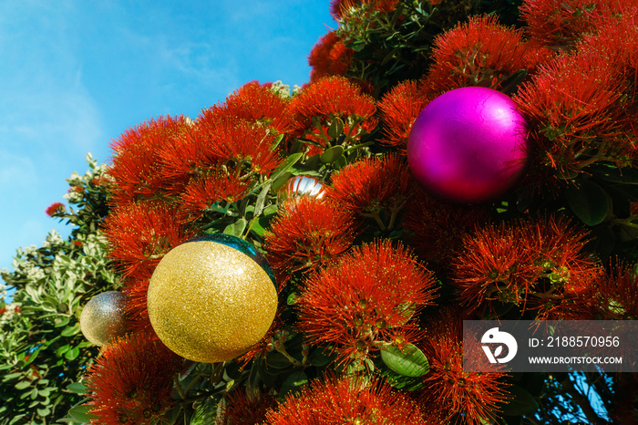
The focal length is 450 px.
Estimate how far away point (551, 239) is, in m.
0.307
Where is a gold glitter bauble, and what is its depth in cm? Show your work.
Position in the image: (210, 301)
Endpoints: (149, 286), (273, 316)
Apparent span = √((273 − 149)² + (316 − 286)²) = 128 px
Actual span ≈ 7.9 cm
Distance = focal length × actual span / apparent span = 450 × 7.9 / 128 = 27.8 cm
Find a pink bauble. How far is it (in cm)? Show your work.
Position in the image: (468, 145)
Endpoints: (413, 173), (522, 118)
Apparent span = √((522 − 413)² + (173 − 118)²) = 122 px
Actual span ≈ 8.6 cm
Distance = focal length × actual span / apparent span = 450 × 8.6 / 122 = 31.7 cm
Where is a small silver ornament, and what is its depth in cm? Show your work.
Position in the image: (104, 317)
Endpoints: (92, 342), (118, 292)
Apparent span = √((118 − 92)² + (342 − 292)²) = 56 px
Actual span ≈ 6.4 cm
Distance = focal length × actual span / apparent span = 450 × 6.4 / 56 = 51.4 cm
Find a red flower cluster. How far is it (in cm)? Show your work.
Position in the image: (526, 268)
Endpoints: (451, 264), (599, 270)
Apparent span = √((599 − 451)² + (270 − 264)²) = 148 px
Actual span ≈ 10.0 cm
Distance = focal length × actual span / apparent span = 450 × 10.0 / 148 = 30.4 cm
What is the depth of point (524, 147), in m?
0.315
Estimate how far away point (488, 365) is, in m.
0.307
